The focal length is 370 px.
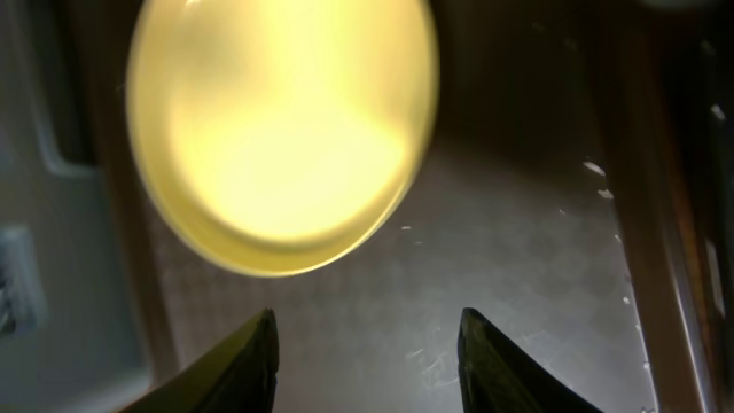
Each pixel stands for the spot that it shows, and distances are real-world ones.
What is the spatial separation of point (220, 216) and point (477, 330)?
0.18 m

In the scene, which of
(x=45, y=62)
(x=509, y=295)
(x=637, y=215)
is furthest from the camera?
(x=45, y=62)

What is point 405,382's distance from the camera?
189 mm

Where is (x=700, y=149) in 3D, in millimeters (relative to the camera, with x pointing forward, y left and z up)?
(134, -122, 20)

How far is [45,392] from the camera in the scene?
0.717 feet

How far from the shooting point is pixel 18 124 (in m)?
0.23

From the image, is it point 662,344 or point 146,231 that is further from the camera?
point 146,231

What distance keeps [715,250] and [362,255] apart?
0.14 meters

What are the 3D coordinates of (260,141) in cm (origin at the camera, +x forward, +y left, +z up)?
(21.0, 5.8, 3.6)

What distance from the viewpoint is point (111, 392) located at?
0.25 metres

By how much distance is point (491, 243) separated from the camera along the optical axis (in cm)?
16.7

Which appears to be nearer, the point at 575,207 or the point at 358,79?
the point at 575,207

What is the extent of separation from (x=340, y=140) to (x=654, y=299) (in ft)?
0.49

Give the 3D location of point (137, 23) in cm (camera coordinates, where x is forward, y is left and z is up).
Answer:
(24.3, 14.9, 12.0)

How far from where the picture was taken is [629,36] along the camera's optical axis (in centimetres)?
13.9

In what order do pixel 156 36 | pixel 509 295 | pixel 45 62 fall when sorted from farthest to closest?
pixel 45 62 > pixel 156 36 > pixel 509 295

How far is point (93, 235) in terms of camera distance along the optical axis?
25.7 centimetres

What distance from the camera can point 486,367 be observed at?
8.1 centimetres

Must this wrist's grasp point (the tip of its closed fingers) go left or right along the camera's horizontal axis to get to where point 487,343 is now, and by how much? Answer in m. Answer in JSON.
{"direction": "right", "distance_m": 0.027}

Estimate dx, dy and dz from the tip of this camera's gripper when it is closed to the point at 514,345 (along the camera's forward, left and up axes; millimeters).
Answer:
(-17, -32, 5)

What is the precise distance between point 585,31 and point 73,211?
311 millimetres

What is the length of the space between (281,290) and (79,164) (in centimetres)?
17.6

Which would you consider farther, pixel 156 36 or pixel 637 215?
pixel 156 36

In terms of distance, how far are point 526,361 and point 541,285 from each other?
0.326 ft

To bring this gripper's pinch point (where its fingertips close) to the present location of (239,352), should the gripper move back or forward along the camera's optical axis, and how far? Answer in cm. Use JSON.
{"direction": "back", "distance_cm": 1.8}

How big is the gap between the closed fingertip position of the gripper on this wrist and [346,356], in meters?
0.12

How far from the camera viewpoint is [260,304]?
0.729 feet
